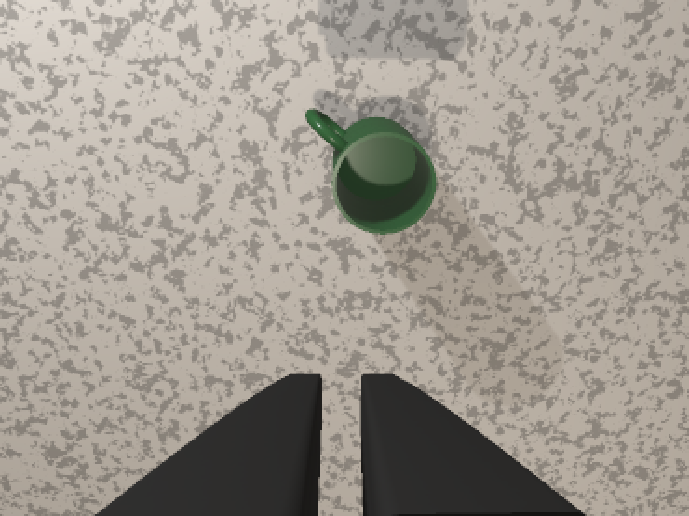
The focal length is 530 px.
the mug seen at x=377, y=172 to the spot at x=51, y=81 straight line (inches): 11.1
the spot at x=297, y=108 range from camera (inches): 17.7
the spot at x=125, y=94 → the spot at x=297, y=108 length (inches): 5.6
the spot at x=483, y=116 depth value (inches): 17.9
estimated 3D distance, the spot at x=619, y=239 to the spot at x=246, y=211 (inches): 13.9
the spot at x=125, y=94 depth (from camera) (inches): 17.5
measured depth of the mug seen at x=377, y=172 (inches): 18.4
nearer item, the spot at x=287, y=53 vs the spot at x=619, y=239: spot at x=287, y=53
